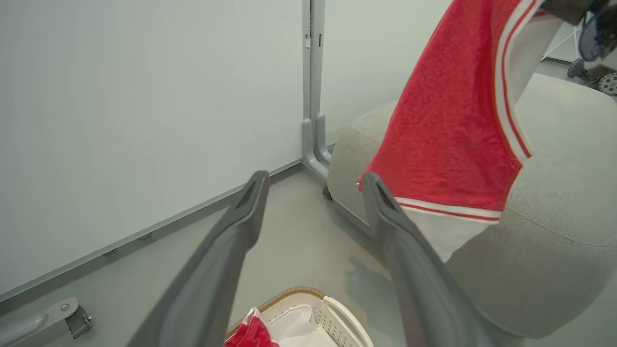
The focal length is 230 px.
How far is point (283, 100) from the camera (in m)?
0.75
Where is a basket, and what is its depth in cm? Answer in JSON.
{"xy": [335, 318], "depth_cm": 44.1}
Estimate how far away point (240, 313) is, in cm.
55.4
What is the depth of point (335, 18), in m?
0.72
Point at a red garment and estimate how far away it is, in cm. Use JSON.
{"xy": [455, 151], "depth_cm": 25.1}
